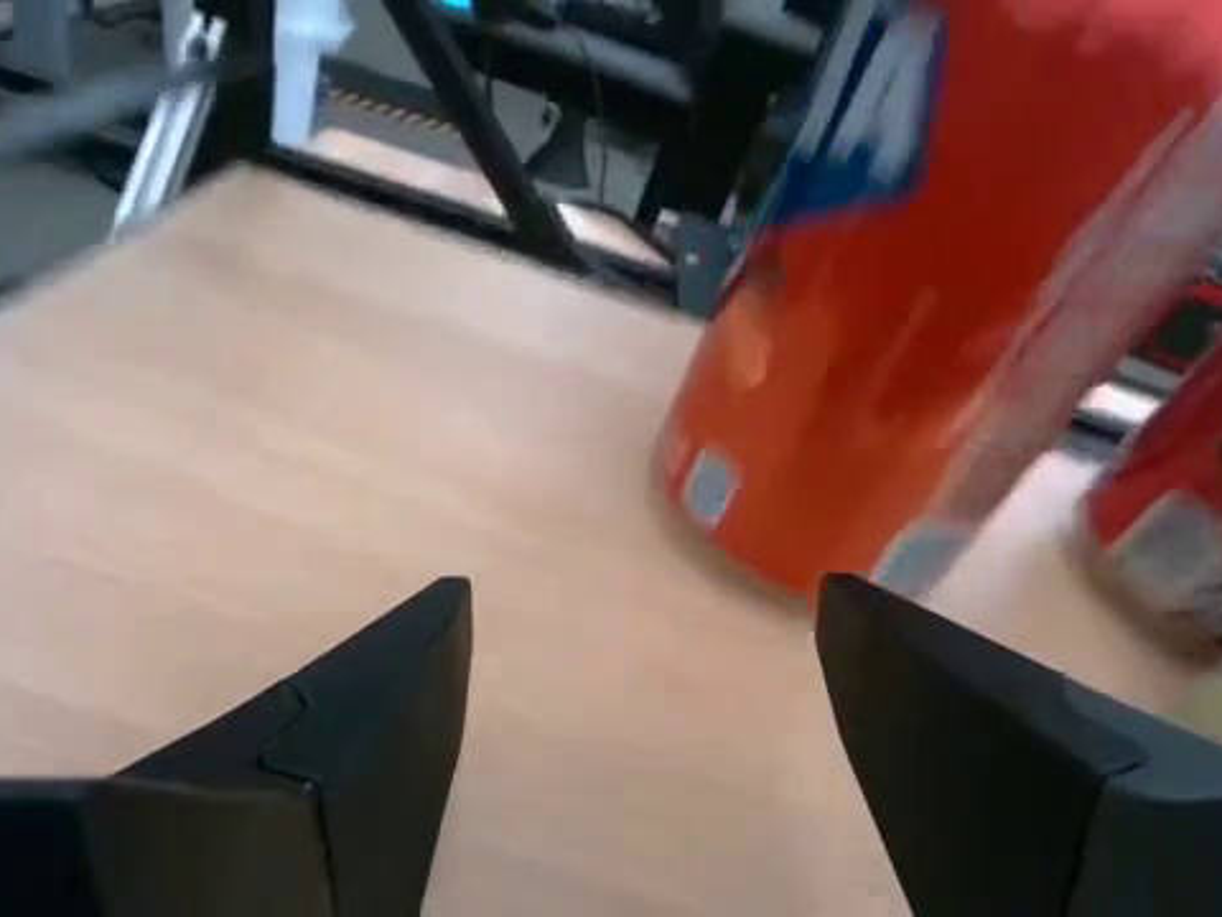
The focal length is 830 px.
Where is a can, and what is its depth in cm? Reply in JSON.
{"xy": [1037, 143], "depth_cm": 10.8}
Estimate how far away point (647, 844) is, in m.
0.121
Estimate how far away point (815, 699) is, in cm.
15.2
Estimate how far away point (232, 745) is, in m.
0.062
